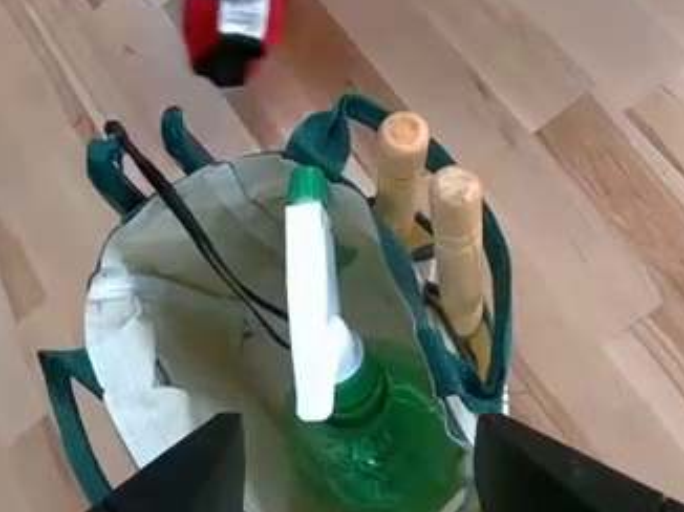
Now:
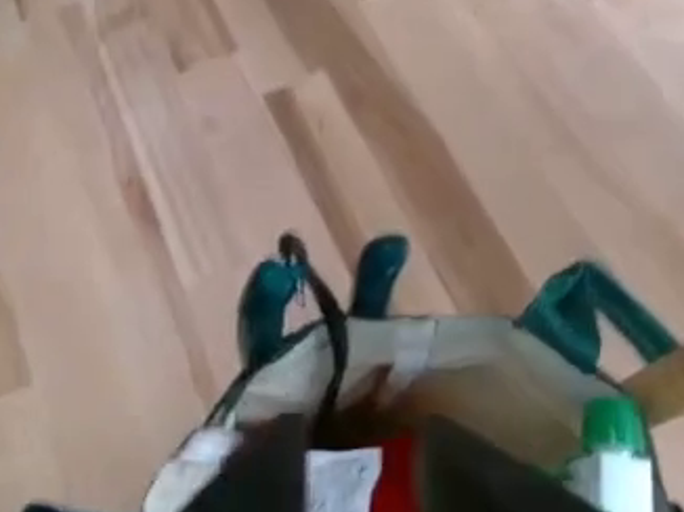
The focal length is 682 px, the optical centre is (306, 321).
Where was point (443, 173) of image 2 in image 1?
[322, 29]
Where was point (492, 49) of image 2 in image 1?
out of view
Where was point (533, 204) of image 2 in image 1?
[402, 34]
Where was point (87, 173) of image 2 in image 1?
[45, 120]
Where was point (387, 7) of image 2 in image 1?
out of view
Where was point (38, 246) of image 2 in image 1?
[26, 192]
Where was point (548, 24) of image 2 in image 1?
out of view
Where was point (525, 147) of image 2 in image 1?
out of view
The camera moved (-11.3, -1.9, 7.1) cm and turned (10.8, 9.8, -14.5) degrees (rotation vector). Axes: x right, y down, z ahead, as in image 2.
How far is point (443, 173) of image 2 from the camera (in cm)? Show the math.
Match in image 1: (322, 29)
Lens distortion: small
Without the rotation = (322, 29) rotated by (-10.8, -9.8, 14.5) degrees = (261, 168)
Shift in x = 261 - 443 = -182 px
Pixels from centre = 261 - 306 = -45 px
Depth = (focal length × move right - pixels from centre × move ahead) / shift = (682 × (-11.3) - (-45) × 7.1) / (-182) = (-7706.6 - (-319.5)) / (-182) = -7387.1 / (-182) = 40.6 cm
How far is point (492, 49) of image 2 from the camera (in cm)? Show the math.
Match in image 1: out of view, so can't triangulate
Depth by eye ≈ 43.6 cm
